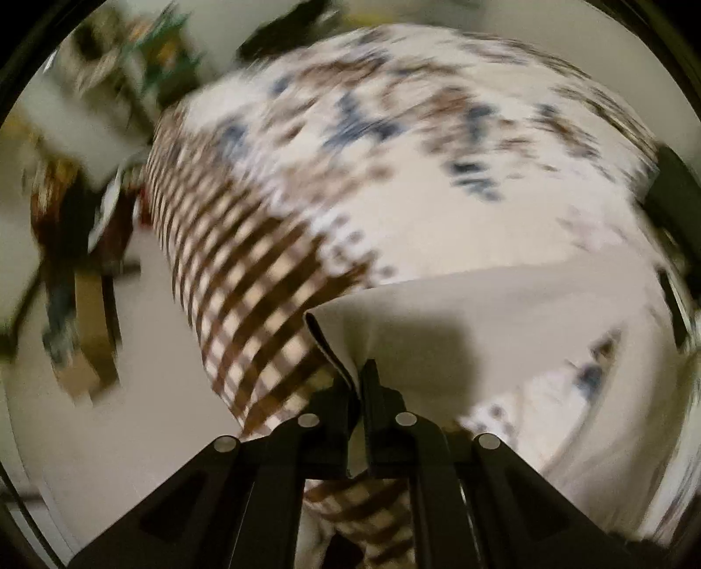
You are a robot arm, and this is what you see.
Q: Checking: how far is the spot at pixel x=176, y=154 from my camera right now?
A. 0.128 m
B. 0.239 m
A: B. 0.239 m
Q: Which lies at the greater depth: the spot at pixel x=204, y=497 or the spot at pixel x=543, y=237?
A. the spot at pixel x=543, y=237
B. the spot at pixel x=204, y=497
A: A. the spot at pixel x=543, y=237
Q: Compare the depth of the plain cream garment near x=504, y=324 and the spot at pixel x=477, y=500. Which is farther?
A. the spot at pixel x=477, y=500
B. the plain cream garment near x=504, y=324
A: B. the plain cream garment near x=504, y=324
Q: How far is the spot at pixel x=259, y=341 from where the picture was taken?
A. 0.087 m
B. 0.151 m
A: B. 0.151 m
